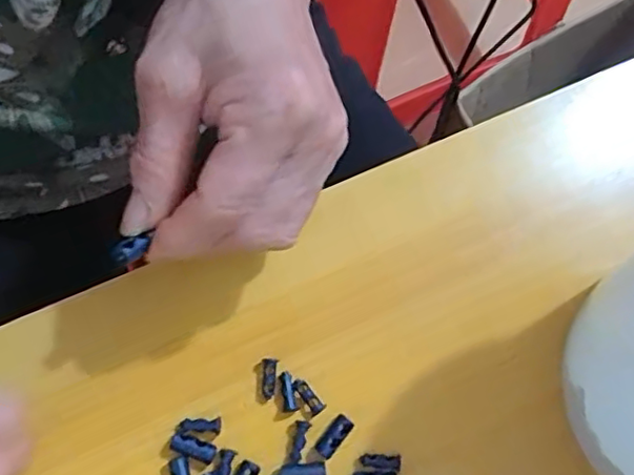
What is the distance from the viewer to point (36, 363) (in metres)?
0.267

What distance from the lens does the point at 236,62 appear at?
20.2 centimetres

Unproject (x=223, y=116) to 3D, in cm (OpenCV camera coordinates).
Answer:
(-3.0, -3.9, 20.4)

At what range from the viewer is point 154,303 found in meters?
0.282

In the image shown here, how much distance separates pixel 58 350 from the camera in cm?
27.1

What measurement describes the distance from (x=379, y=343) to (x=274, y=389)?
0.264ft

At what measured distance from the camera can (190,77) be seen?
21.1 centimetres

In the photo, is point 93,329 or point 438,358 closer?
point 93,329

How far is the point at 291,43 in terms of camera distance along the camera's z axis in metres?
0.212

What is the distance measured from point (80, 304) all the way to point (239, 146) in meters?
0.121

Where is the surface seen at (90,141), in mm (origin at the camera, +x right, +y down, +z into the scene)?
(-125, -53, 356)

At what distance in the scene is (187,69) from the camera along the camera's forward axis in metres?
0.210

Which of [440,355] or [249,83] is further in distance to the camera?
[440,355]

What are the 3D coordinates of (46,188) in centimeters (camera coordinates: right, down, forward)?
(-15.4, -2.8, 36.6)

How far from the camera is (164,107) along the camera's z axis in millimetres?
215

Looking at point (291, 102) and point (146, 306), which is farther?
point (146, 306)

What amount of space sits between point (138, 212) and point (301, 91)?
0.075m

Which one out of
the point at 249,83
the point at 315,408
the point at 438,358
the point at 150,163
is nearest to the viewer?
the point at 249,83

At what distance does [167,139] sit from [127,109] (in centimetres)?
14.5

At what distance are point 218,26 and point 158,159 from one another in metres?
0.050

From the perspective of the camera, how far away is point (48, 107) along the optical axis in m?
0.323

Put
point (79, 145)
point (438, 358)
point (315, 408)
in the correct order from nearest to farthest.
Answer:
point (315, 408) < point (438, 358) < point (79, 145)

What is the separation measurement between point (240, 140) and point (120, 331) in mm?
119
